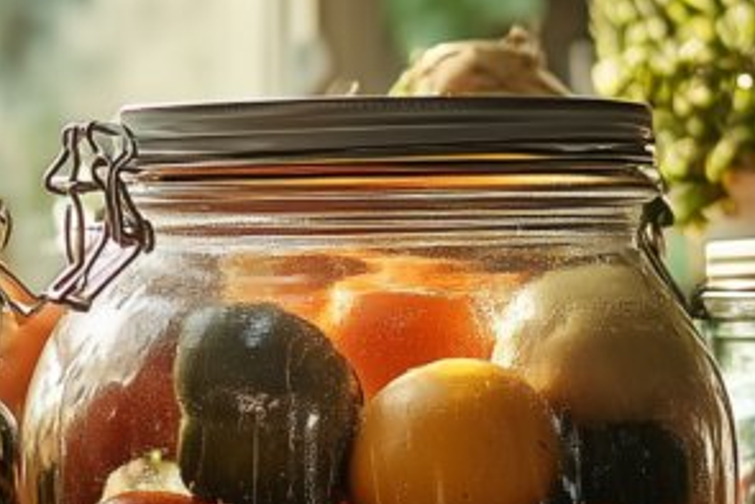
how far is it the spot at (x=293, y=190) to the glass jar with clip lid at (x=387, y=482)
A rough figure will do.
=> 9 centimetres.
Using depth, how far is the spot at (x=638, y=338) from the jar lid at (x=395, y=126)? A rough figure will do.
=> 9 centimetres.
How far away does the glass jar with clip lid at (x=387, y=482) sit from the point where this was shot? A rough figure will do.
=> 85 centimetres.
the depth at the jar lid at (x=395, y=126)? A rough figure will do.
=> 86 centimetres.
Measure the straight-line distance from the spot at (x=333, y=134) to the spot at (x=490, y=70). A rough figure will do.
=> 24 centimetres.
What is the distance between the camera and the spot at (x=490, y=70)? A rough figure will do.
=> 108 centimetres.
